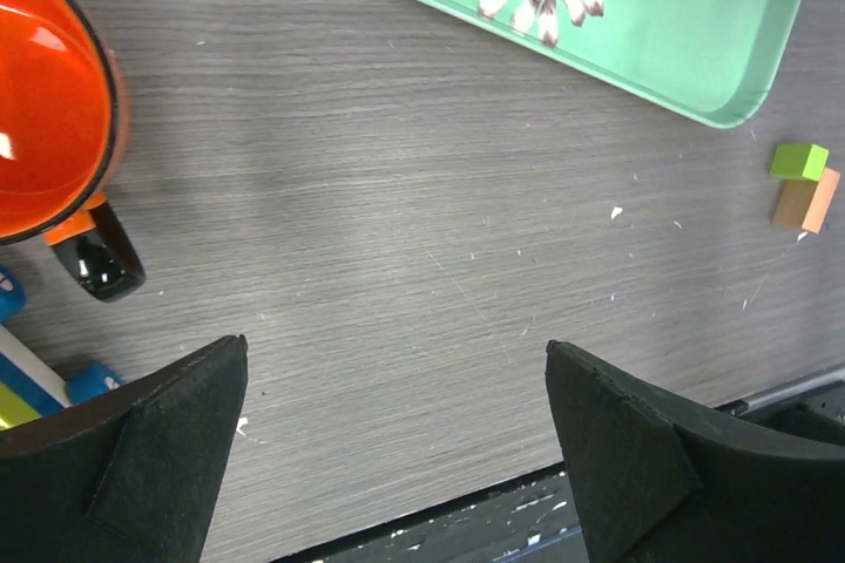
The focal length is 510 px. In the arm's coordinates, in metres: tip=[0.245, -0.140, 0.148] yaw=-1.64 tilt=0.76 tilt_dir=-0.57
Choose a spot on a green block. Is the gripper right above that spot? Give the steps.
Green block: pixel (799, 158)
Going straight down, the gripper lands at: (292, 265)
Error right in the picture ≈ 0.388 m
Error up in the picture ≈ 0.059 m
Picture right, in the arm's axes = (cos(yaw), sin(yaw)) = (cos(-1.64), sin(-1.64)) = (-0.069, -0.998)
Picture up, in the arm's axes = (-sin(yaw), cos(yaw)) = (0.998, -0.069)
Move = error right · picture right + error up · picture up = 0.388 · (-0.069, -0.998) + 0.059 · (0.998, -0.069) = (0.032, -0.391) m
New position = tip + move = (0.245, -0.140) + (0.032, -0.391) = (0.277, -0.531) m
Length of the move = √(0.032² + (-0.391)²) = 0.392 m
Lined up (within 0.02 m)? 0.392 ≥ 0.02, so no
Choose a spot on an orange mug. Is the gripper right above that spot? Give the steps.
Orange mug: pixel (14, 87)
Going straight down, the gripper lands at: (292, 265)
Error right in the picture ≈ -0.110 m
Error up in the picture ≈ 0.082 m
Picture right, in the arm's axes = (cos(yaw), sin(yaw)) = (cos(-1.64), sin(-1.64)) = (-0.069, -0.998)
Picture up, in the arm's axes = (-sin(yaw), cos(yaw)) = (0.998, -0.069)
Move = error right · picture right + error up · picture up = -0.110 · (-0.069, -0.998) + 0.082 · (0.998, -0.069) = (0.089, 0.104) m
New position = tip + move = (0.245, -0.140) + (0.089, 0.104) = (0.334, -0.036) m
Length of the move = √(0.089² + 0.104²) = 0.137 m
Lined up (within 0.02 m)? 0.137 ≥ 0.02, so no
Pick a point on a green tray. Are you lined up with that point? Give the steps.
Green tray: pixel (684, 52)
Going straight down, the gripper lands at: (292, 265)
Error right in the picture ≈ 0.264 m
Error up in the picture ≈ 0.128 m
Picture right, in the arm's axes = (cos(yaw), sin(yaw)) = (cos(-1.64), sin(-1.64)) = (-0.069, -0.998)
Picture up, in the arm's axes = (-sin(yaw), cos(yaw)) = (0.998, -0.069)
Move = error right · picture right + error up · picture up = 0.264 · (-0.069, -0.998) + 0.128 · (0.998, -0.069) = (0.110, -0.272) m
New position = tip + move = (0.245, -0.140) + (0.110, -0.272) = (0.355, -0.412) m
Length of the move = √(0.110² + (-0.272)²) = 0.293 m
Lined up (within 0.02 m)? 0.293 ≥ 0.02, so no
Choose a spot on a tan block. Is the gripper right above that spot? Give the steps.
Tan block: pixel (806, 196)
Going straight down, the gripper lands at: (292, 265)
Error right in the picture ≈ 0.407 m
Error up in the picture ≈ 0.030 m
Picture right, in the arm's axes = (cos(yaw), sin(yaw)) = (cos(-1.64), sin(-1.64)) = (-0.069, -0.998)
Picture up, in the arm's axes = (-sin(yaw), cos(yaw)) = (0.998, -0.069)
Move = error right · picture right + error up · picture up = 0.407 · (-0.069, -0.998) + 0.030 · (0.998, -0.069) = (0.002, -0.408) m
New position = tip + move = (0.245, -0.140) + (0.002, -0.408) = (0.247, -0.548) m
Length of the move = √(0.002² + (-0.408)²) = 0.408 m
Lined up (within 0.02 m)? 0.408 ≥ 0.02, so no
